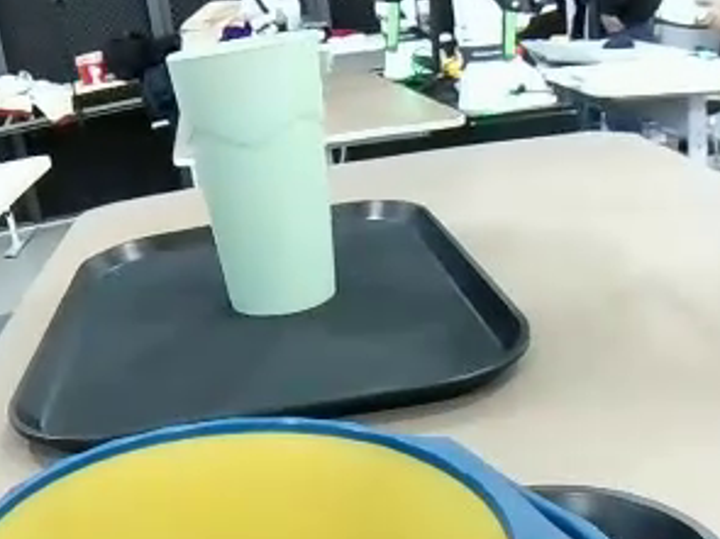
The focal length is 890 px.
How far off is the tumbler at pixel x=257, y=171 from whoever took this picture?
49 centimetres.
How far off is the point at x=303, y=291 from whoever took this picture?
52 centimetres.
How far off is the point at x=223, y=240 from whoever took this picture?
51 centimetres.
